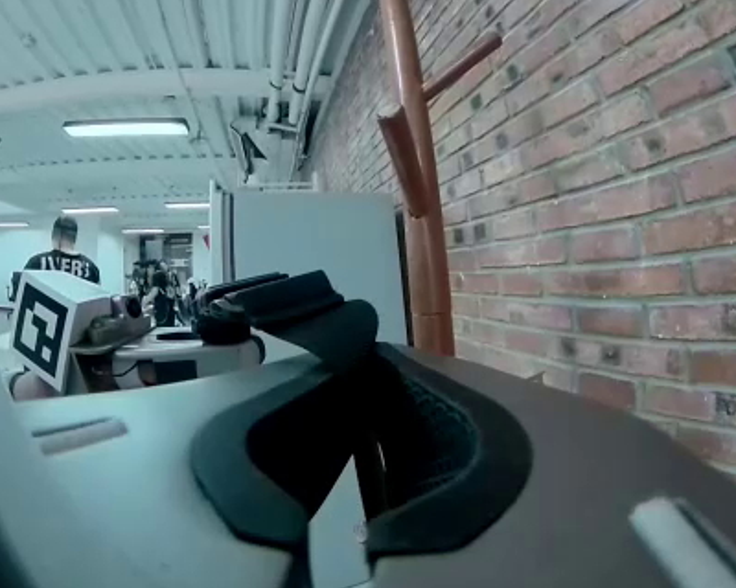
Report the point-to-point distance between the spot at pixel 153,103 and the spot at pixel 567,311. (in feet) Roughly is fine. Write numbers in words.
Eleven feet

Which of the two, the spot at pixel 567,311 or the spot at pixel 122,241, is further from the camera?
The spot at pixel 122,241

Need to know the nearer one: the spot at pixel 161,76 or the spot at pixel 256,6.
The spot at pixel 256,6

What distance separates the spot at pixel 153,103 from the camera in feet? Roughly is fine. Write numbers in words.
Six feet

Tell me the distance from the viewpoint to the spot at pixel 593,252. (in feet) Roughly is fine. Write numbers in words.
One foot

